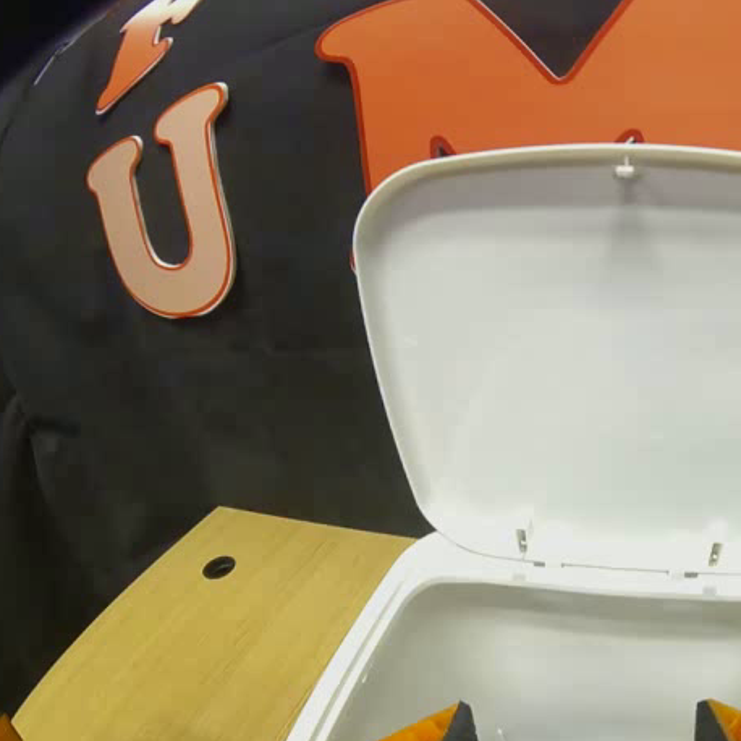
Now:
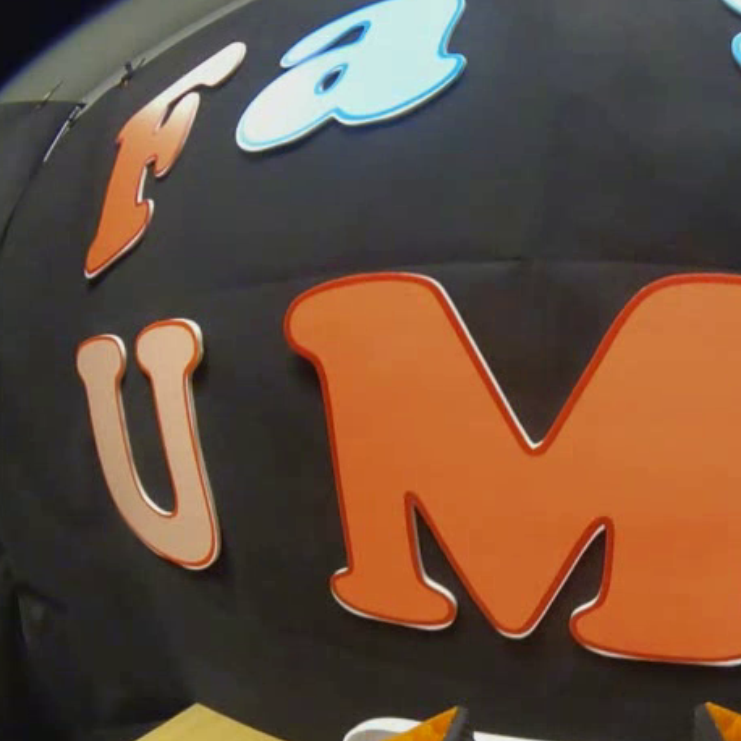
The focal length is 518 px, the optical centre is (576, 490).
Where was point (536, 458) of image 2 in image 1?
[561, 86]
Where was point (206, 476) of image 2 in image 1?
[224, 204]
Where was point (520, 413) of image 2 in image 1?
[544, 58]
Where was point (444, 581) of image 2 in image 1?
hidden
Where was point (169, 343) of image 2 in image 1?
[192, 108]
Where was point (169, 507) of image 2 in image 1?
[181, 257]
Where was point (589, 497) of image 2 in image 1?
[618, 121]
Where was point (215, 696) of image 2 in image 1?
[236, 485]
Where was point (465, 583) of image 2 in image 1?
hidden
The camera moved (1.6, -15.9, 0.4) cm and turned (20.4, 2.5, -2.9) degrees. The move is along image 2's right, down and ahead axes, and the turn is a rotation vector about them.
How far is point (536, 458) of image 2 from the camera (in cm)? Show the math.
Same point in image 1: (561, 86)
Lens distortion: too large to triangulate
Depth by eye ≈ 30.5 cm
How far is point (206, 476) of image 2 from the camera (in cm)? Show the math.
Same point in image 1: (224, 204)
Lens distortion: too large to triangulate
Depth by eye ≈ 36.7 cm
